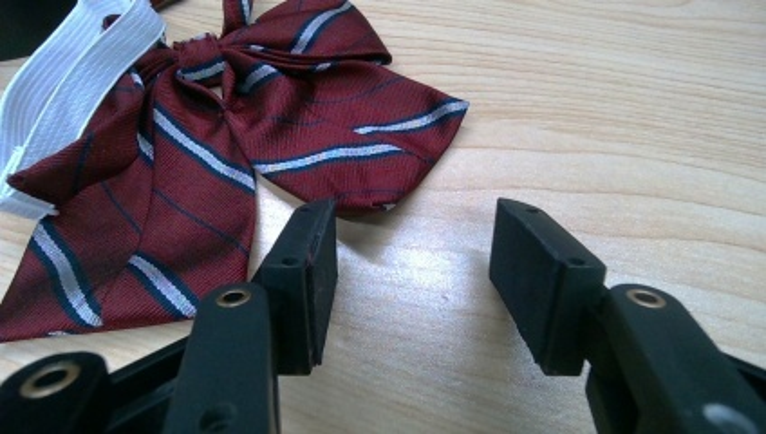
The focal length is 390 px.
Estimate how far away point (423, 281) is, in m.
0.111
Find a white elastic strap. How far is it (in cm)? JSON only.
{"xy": [62, 84], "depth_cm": 11.1}
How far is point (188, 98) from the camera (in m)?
0.134
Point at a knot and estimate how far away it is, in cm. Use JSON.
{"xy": [201, 58], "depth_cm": 13.4}
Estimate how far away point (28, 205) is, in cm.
10.2
